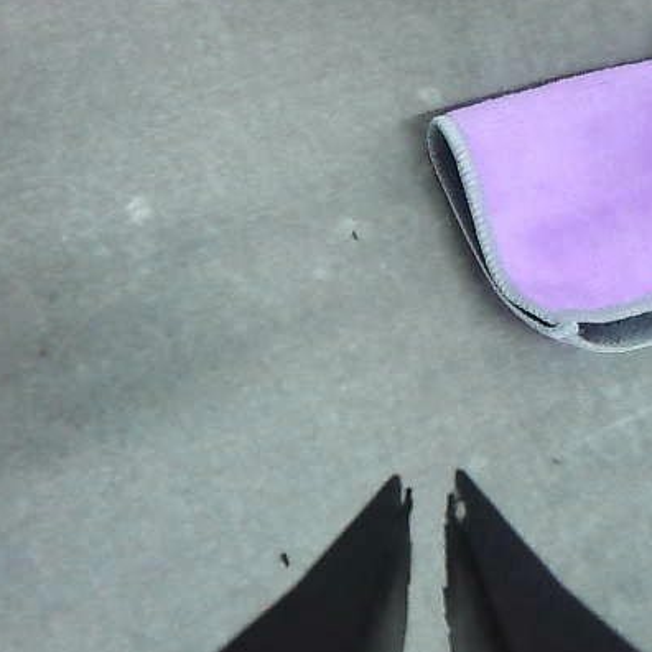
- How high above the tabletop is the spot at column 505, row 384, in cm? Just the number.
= 0.0
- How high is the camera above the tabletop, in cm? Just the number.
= 28.8
